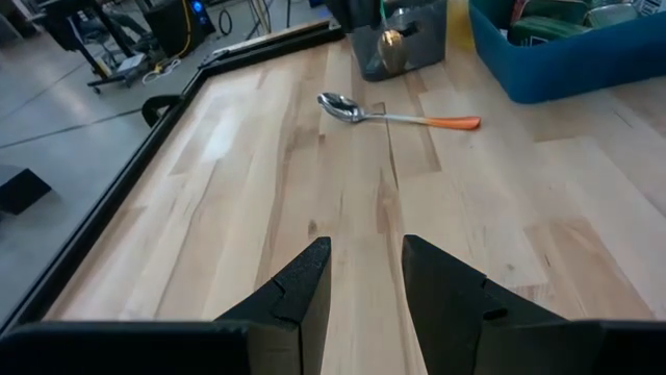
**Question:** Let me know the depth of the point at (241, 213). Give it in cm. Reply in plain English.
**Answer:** From the viewpoint of this photo, the point at (241, 213) is 36.4 cm away.

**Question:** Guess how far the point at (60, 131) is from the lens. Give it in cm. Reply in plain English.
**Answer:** In this image, the depth of the point at (60, 131) is roughly 364.0 cm.

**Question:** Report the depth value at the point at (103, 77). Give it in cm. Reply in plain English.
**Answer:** The distance from the camera to the point at (103, 77) is 394.9 cm.

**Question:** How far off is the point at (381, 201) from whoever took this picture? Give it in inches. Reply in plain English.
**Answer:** The point at (381, 201) lies at roughly 12.5 in from the camera.

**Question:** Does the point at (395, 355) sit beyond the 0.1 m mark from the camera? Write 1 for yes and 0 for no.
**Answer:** 1

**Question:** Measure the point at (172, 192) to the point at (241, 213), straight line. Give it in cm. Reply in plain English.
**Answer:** The straight-line distance between the point at (172, 192) and the point at (241, 213) is 13.1 cm.

